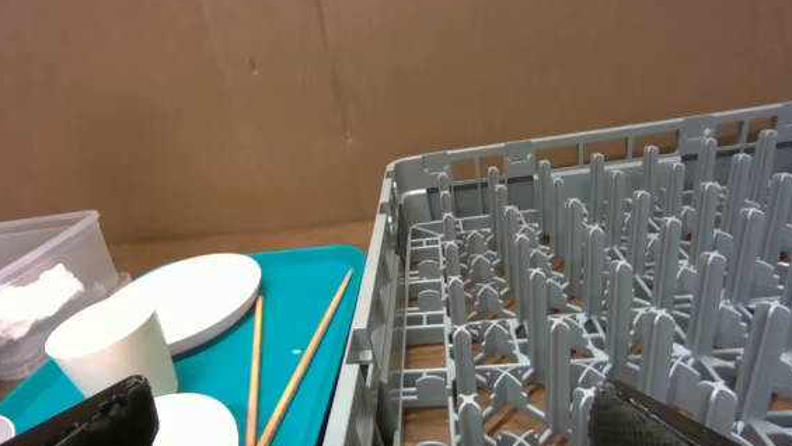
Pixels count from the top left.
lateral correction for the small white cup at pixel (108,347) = Left.
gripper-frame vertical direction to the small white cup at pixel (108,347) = Down.
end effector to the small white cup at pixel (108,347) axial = 17.9 cm.
